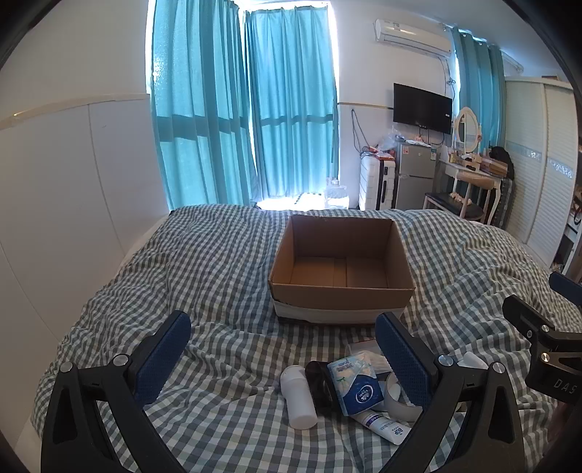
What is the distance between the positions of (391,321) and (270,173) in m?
2.468

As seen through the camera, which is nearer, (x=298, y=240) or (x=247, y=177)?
(x=298, y=240)

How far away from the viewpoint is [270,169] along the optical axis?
2.364 m

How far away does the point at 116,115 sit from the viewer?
1.624 ft

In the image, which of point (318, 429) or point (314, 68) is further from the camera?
point (314, 68)

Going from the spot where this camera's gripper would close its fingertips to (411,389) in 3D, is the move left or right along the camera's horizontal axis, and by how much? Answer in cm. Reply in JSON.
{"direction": "right", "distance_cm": 4.9}

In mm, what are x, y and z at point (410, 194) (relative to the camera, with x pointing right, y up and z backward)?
(1204, 513, -1808)

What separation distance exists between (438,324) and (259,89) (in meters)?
2.467

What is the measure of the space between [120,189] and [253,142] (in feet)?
6.067

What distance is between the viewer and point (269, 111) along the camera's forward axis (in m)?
2.037

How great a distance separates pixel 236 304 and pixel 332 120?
2259 mm

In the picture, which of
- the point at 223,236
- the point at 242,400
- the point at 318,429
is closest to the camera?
the point at 318,429

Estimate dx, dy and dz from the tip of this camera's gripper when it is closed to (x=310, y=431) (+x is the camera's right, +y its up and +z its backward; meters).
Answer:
(0.032, -0.168, -0.057)

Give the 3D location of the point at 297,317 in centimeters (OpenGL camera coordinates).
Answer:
(2.5, -10.9, -34.7)

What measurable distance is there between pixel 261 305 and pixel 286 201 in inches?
81.35

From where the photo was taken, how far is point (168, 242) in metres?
0.599

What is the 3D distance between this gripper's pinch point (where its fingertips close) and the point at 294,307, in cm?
20.7

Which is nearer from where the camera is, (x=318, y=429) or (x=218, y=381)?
(x=318, y=429)

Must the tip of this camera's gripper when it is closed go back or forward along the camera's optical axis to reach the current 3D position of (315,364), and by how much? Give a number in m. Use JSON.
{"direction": "forward", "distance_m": 0.123}

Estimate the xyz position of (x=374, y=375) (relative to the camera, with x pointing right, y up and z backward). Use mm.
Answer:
(111, -153, -223)

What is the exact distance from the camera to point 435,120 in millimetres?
1626

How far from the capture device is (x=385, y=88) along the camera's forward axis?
1630 millimetres

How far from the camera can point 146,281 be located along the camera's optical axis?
471 millimetres

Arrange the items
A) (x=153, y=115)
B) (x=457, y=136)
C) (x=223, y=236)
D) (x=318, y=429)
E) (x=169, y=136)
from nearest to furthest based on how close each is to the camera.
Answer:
(x=318, y=429), (x=223, y=236), (x=153, y=115), (x=169, y=136), (x=457, y=136)

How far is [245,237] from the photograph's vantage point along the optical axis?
59.3 centimetres

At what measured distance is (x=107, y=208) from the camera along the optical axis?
0.549 meters

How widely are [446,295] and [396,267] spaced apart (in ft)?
0.391
